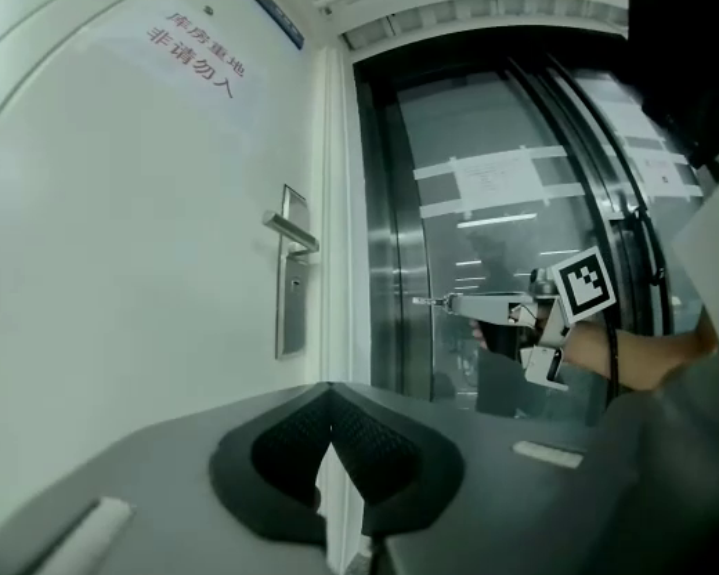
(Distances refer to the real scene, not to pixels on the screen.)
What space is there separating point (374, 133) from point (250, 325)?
862 millimetres

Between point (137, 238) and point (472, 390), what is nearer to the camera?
point (137, 238)

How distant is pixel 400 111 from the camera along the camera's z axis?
2.694 ft

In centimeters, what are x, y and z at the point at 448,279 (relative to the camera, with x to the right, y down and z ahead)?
(30.8, -2.6, 70.3)

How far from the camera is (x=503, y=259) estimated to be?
2.074 feet

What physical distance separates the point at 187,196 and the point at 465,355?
0.805 meters

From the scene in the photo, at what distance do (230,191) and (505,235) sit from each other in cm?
78.3

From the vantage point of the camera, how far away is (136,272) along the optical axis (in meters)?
0.136

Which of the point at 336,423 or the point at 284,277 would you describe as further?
the point at 284,277

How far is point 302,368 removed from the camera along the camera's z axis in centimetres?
37.8

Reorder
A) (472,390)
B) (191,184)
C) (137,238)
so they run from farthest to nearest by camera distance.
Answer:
(472,390) > (191,184) > (137,238)

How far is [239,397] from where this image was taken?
0.245 metres

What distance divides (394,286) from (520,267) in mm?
430

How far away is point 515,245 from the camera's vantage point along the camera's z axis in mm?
620

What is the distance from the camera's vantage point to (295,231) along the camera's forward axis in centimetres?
29.6

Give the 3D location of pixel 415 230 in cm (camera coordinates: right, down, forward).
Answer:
(21.1, -21.2, 75.7)

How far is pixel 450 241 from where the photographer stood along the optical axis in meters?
0.712
